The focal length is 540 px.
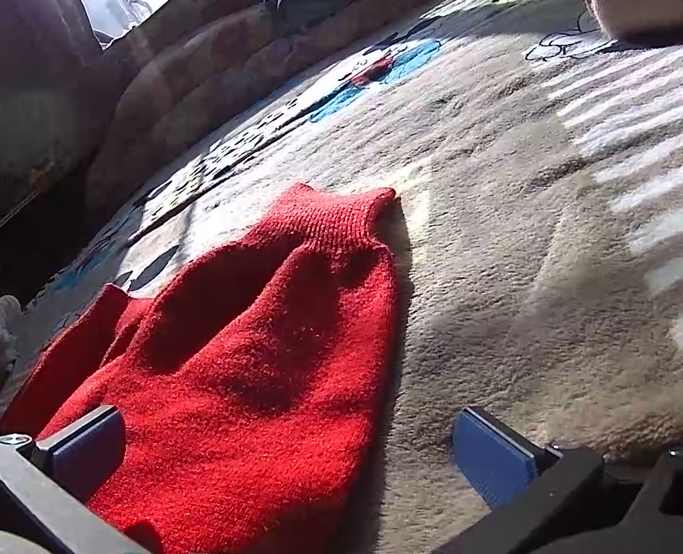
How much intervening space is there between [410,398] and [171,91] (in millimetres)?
1375

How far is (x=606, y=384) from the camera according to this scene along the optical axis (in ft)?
0.405

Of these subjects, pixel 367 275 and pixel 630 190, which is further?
pixel 367 275

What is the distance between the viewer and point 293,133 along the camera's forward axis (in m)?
0.618

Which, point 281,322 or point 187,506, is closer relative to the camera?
point 187,506

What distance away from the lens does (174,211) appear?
2.163 ft

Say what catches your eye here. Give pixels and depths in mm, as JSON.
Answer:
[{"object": "knitted red garment", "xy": [254, 369], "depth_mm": 185}]

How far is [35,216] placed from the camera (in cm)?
156.6

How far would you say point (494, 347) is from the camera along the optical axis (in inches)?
6.31

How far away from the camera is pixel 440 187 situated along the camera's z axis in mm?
274

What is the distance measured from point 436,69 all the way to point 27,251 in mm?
1546

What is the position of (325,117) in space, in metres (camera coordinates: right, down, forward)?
(-0.015, -0.179, 0.585)

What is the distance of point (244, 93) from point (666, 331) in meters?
1.207

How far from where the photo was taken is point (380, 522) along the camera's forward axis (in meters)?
0.132

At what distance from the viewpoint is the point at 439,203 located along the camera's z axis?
0.859 feet

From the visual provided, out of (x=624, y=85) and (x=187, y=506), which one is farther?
(x=624, y=85)

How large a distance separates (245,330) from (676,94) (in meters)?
0.218

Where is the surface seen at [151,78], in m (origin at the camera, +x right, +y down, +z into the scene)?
(-0.516, -0.557, 1.359)
